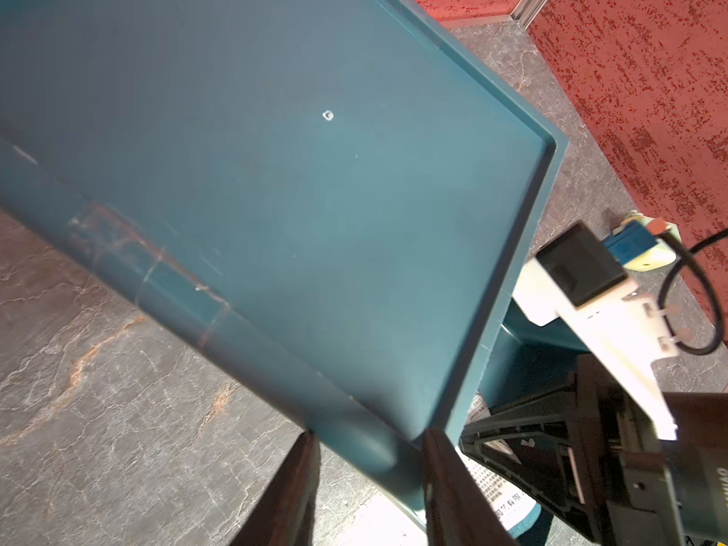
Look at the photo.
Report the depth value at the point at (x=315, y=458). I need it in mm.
around 92 mm
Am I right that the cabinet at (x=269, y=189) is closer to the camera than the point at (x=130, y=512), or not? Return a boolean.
true
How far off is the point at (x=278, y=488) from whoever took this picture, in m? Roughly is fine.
around 0.07 m
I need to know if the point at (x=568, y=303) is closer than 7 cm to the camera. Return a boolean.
false
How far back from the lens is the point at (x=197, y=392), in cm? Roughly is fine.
around 28 cm
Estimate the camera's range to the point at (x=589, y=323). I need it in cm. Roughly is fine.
around 15 cm
